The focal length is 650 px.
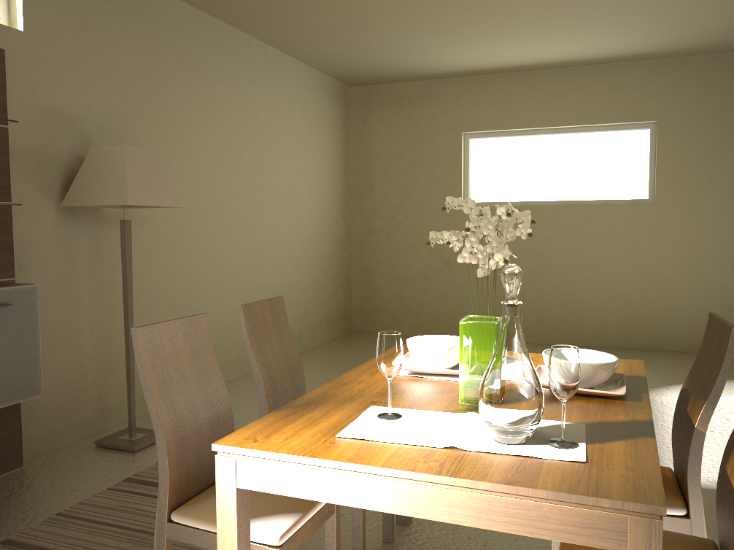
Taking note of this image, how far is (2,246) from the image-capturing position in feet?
11.2

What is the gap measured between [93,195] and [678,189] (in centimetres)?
557

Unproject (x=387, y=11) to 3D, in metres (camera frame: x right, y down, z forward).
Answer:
(0.16, -2.07, 5.07)

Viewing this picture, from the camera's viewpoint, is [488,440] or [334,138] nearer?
[488,440]

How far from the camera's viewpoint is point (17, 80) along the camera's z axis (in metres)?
3.52

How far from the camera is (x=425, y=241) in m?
7.60

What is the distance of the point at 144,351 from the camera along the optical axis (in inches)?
75.9

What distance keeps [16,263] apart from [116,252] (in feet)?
2.48

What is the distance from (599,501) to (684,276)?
19.9 ft

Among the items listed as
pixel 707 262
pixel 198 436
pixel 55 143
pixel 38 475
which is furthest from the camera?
pixel 707 262

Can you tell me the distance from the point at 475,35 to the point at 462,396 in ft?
15.1

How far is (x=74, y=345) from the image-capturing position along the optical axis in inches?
155

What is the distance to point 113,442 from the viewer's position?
12.7 feet

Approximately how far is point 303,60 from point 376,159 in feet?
5.31

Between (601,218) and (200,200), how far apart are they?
4.20 metres

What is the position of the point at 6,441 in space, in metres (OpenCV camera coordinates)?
(-1.93, 0.89, 3.47)

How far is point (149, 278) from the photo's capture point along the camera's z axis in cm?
455

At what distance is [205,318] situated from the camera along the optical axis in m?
2.23

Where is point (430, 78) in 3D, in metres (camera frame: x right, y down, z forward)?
(0.72, -2.24, 7.37)

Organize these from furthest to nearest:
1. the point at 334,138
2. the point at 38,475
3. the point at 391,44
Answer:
the point at 334,138 > the point at 391,44 > the point at 38,475

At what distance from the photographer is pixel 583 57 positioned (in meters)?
6.48

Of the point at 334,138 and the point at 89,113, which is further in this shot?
the point at 334,138
